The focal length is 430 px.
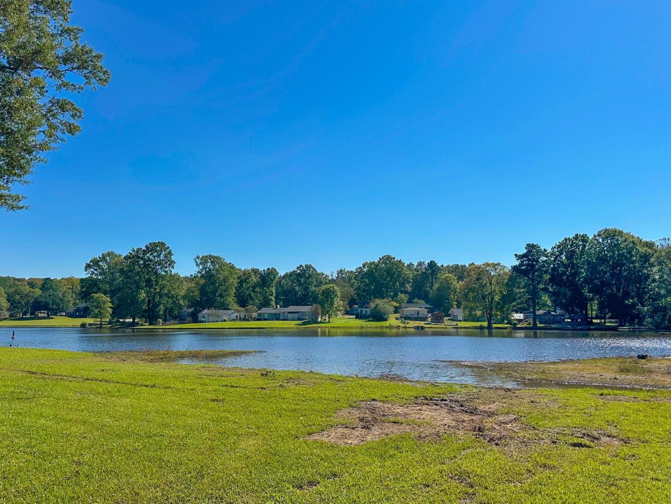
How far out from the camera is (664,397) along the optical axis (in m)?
15.3

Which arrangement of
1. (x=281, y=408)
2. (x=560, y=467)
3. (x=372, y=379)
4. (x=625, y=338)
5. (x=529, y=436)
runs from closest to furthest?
(x=560, y=467)
(x=529, y=436)
(x=281, y=408)
(x=372, y=379)
(x=625, y=338)

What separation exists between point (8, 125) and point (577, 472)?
1812cm

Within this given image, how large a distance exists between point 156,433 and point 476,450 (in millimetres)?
6818

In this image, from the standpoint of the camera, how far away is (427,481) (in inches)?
281

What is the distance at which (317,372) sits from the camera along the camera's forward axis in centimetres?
2334

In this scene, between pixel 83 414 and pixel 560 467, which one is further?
pixel 83 414

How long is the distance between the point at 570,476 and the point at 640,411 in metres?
6.67

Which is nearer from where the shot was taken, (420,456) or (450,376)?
(420,456)

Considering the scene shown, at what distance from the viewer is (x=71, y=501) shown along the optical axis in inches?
258

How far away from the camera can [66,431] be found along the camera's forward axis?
9.58 metres

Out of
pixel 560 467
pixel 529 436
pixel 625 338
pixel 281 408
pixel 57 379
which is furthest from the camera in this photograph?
pixel 625 338

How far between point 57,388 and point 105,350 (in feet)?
105

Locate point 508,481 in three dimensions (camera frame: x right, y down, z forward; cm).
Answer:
(290, 383, 713)

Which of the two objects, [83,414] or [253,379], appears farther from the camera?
[253,379]

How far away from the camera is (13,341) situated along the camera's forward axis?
55997 mm

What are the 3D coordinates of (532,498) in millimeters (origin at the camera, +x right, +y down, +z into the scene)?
(3006, 3741, 6468)

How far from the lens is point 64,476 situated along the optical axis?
7388 mm

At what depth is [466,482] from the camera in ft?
23.3

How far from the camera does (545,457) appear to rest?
8.20 meters

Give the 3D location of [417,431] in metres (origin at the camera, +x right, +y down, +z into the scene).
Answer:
(1.96, 4.26, 10.20)

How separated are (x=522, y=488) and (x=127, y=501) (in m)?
6.09

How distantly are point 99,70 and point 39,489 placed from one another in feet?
50.1
